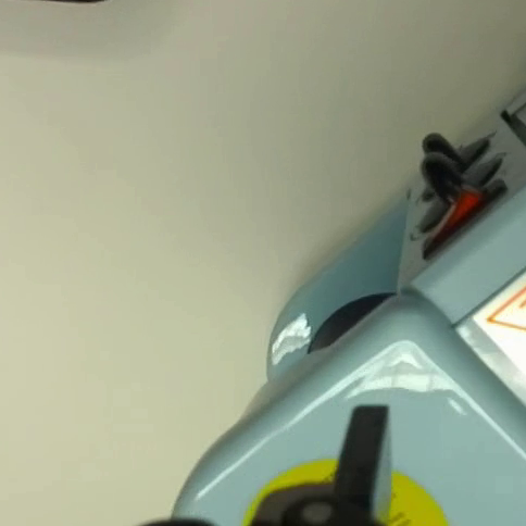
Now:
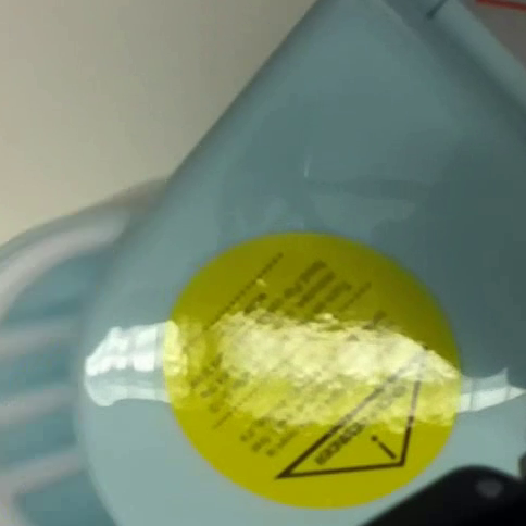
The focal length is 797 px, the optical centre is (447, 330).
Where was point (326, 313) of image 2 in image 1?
hidden
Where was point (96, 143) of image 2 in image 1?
[143, 265]
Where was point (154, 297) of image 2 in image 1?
[241, 491]
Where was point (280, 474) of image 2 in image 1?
out of view
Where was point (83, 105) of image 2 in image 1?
[135, 234]
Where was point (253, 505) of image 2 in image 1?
out of view
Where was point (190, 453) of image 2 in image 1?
out of view
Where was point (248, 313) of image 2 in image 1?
hidden
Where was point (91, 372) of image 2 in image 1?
out of view
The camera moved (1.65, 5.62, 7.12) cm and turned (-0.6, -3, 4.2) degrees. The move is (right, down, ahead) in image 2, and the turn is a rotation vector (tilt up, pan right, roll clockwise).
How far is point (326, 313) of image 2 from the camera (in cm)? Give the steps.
Same point in image 1: hidden, so can't triangulate
Depth by eye ≈ 16.7 cm
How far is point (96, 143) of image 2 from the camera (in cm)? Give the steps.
Same point in image 1: (143, 265)
Lens distortion: small
Without the rotation = (143, 265) rotated by (0.6, 3, -4.2) degrees = (186, 278)
Parallax in y = 278 - 143 = 135 px
Pixels from centre = 278 - 330 = -52 px
Depth = (focal length * move down - pixels from centre * move ahead) / parallax = (797 * 5.62 - (-52) * 7.12) / 135 = (4479.14 - (-370.24)) / 135 = 4849.38 / 135 = 35.9 cm
